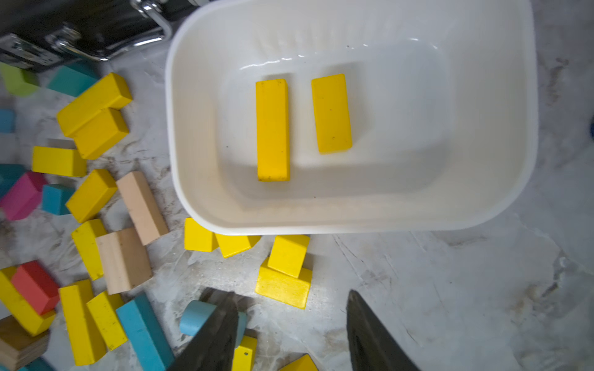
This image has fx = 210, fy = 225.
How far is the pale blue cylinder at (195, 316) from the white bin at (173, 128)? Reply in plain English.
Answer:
roughly 17.0 centimetres
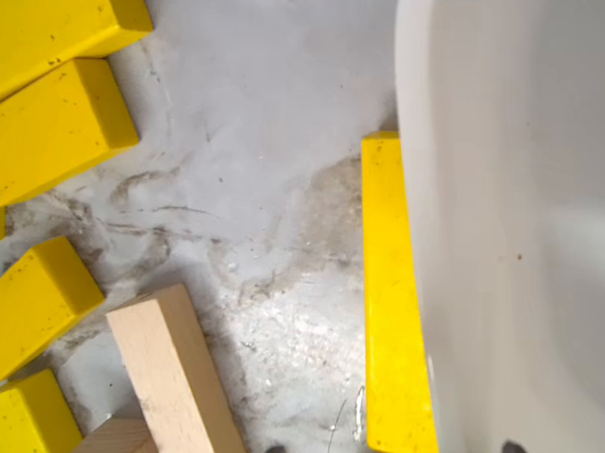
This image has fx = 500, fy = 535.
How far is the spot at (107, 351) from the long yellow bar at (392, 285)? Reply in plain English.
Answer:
roughly 13.0 centimetres
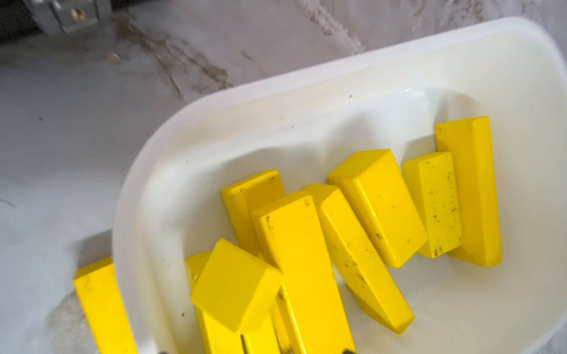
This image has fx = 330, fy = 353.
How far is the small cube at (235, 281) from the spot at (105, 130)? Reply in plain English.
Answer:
roughly 9.0 centimetres
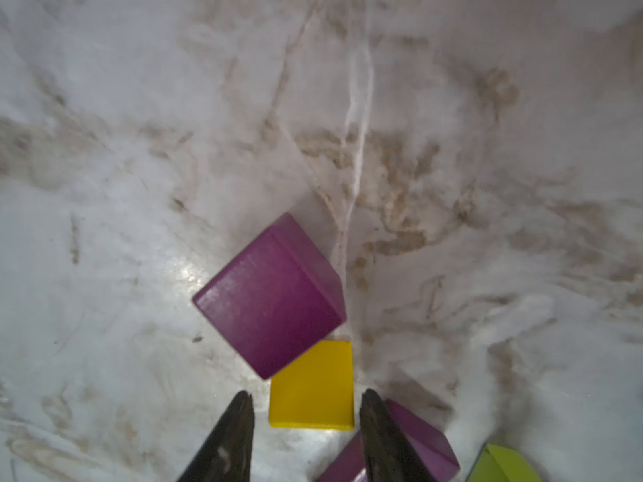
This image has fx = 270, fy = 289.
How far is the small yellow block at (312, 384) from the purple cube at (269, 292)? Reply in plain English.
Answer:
roughly 4.4 centimetres
